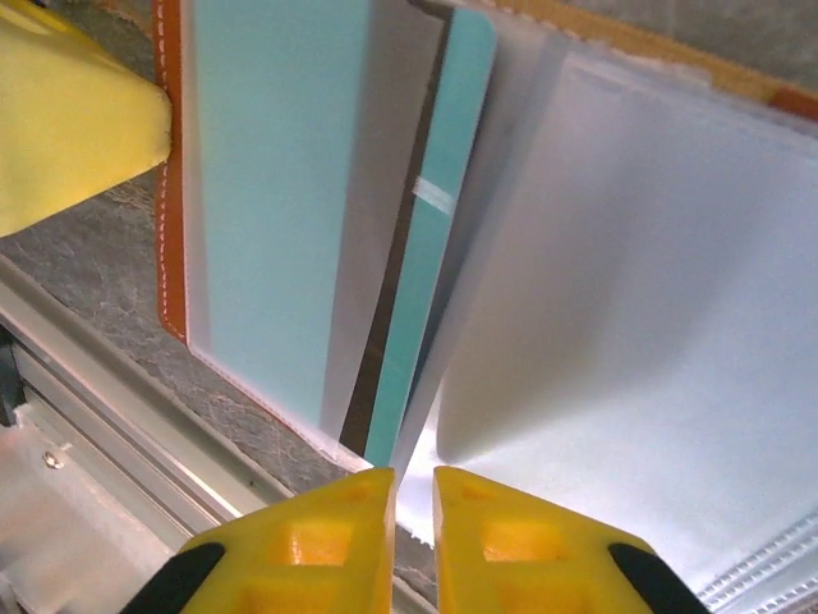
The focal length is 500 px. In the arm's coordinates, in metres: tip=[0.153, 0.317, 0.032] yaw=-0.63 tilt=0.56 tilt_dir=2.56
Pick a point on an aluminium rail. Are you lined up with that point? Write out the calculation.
Aluminium rail: pixel (115, 422)
Where the gripper would land: (438, 461)
Error right in the image ≈ -0.155 m
Error up in the image ≈ -0.065 m (as if seen from straight overhead; perspective puts the point's pixel above the landing spot)
Image right, in the arm's axes = (cos(yaw), sin(yaw)) = (cos(-0.63), sin(-0.63)) = (0.808, -0.589)
Image up, in the arm's axes = (-sin(yaw), cos(yaw)) = (0.589, 0.808)
Move = error right × image right + error up × image up = -0.155 × (0.808, -0.589) + (-0.065) × (0.589, 0.808) = (-0.164, 0.039) m
Target = tip + move = (0.153, 0.317) + (-0.164, 0.039) = (-0.011, 0.356) m
Distance to move = √((-0.164)² + 0.039²) = 0.169 m
Lined up (within 0.02 m)? 0.169 ≥ 0.02, so no
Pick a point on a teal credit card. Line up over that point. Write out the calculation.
Teal credit card: pixel (444, 218)
Where the gripper would land: (438, 461)
Error right in the image ≈ 0.001 m
Error up in the image ≈ 0.050 m
Image right, in the arm's axes = (cos(yaw), sin(yaw)) = (cos(-0.63), sin(-0.63)) = (0.808, -0.589)
Image up, in the arm's axes = (-sin(yaw), cos(yaw)) = (0.589, 0.808)
Move = error right × image right + error up × image up = 0.001 × (0.808, -0.589) + 0.050 × (0.589, 0.808) = (0.030, 0.040) m
Target = tip + move = (0.153, 0.317) + (0.030, 0.040) = (0.183, 0.357) m
Distance to move = √(0.030² + 0.040²) = 0.050 m
Lined up before the move (within 0.02 m)? 0.050 ≥ 0.02, so no
